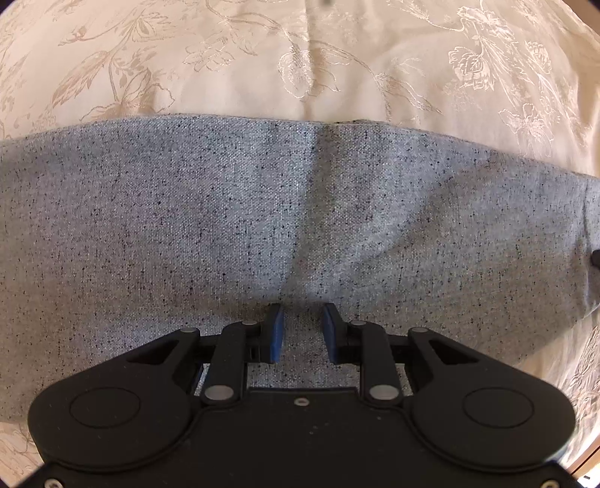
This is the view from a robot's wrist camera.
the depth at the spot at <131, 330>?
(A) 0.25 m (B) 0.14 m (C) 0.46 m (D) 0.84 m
B
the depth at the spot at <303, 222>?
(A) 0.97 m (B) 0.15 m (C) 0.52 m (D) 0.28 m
B
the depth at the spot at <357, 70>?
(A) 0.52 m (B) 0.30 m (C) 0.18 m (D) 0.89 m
C
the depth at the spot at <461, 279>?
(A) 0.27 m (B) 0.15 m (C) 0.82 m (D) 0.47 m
B
